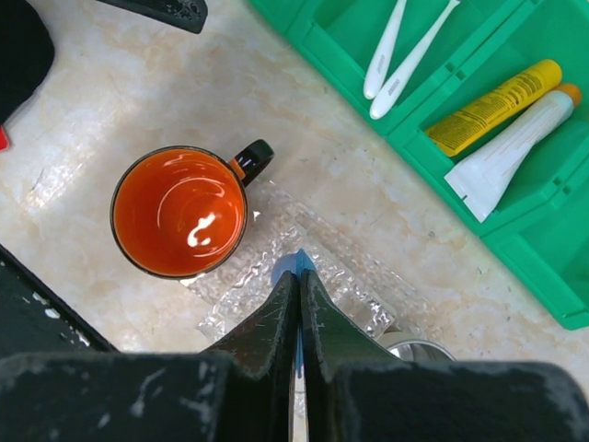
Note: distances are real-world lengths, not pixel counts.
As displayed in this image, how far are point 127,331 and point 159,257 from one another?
104mm

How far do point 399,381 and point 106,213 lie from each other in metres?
0.360

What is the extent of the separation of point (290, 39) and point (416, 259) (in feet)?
0.734

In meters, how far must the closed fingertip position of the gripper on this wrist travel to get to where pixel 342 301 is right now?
0.137

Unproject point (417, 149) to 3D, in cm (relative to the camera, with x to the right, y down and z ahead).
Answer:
(10.3, -6.0, 32.9)

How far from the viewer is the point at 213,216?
0.345 meters

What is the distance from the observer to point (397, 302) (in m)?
0.362

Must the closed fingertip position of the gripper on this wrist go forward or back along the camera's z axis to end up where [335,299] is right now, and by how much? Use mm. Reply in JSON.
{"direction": "forward", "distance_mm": 129}

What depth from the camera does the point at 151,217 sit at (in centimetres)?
32.1

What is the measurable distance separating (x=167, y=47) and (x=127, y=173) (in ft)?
0.510

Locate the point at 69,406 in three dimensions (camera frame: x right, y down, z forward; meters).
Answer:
(-0.017, 0.014, 0.031)

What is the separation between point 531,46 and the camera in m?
0.361

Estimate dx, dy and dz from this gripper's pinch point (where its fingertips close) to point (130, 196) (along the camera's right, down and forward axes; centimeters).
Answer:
(-11.4, -3.8, 12.6)

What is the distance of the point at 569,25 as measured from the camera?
1.041 feet

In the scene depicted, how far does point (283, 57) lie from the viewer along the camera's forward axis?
365mm

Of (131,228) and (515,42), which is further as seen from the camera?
(515,42)

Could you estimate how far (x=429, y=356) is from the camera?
27.7 cm

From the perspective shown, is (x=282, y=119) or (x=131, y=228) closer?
(x=131, y=228)

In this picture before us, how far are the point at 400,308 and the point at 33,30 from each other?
39.5 centimetres

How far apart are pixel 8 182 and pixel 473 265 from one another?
419mm

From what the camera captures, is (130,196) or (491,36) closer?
(130,196)

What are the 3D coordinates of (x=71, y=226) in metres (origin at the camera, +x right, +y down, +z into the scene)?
(-0.190, 0.005, 0.345)

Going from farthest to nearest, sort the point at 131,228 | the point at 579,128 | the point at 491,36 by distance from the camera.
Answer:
the point at 579,128
the point at 491,36
the point at 131,228

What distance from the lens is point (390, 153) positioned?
369 mm

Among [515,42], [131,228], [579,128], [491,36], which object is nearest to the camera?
[131,228]

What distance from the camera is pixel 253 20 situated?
1.196 ft

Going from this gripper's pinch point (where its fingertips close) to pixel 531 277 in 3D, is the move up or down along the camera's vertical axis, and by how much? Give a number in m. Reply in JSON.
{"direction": "down", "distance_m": 0.028}
